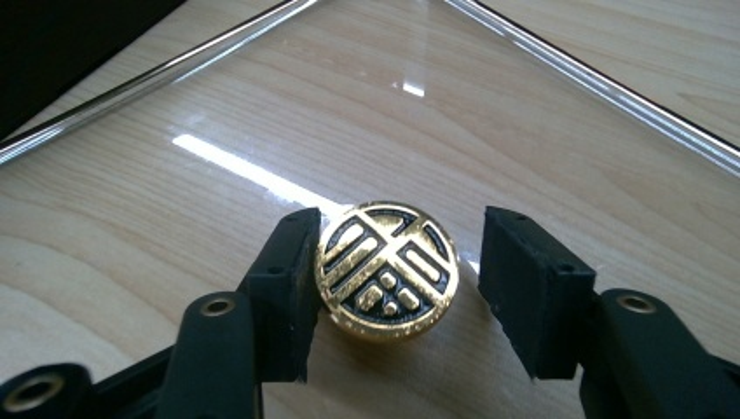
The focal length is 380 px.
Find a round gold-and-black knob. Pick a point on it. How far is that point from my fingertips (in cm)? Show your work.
Where the fingertips would meet: pixel (399, 238), depth ~ 11.2 cm
Round gold-and-black knob: pixel (384, 269), depth ~ 7.9 cm
Ahead = object depth - fingertip depth = 7.9 - 11.2 = -3.3 cm
Right of the fingertips ~ -0.6 cm
Down from the fingertips ~ 0.4 cm
Total distance = sqrt(ahead**2 + right**2 + down**2) = sqrt((-3.3)**2 + (-0.6)**2 + 0.4**2) = 3.4 cm
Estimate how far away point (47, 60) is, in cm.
14.0
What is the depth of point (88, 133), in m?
0.139
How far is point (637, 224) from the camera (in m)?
0.125
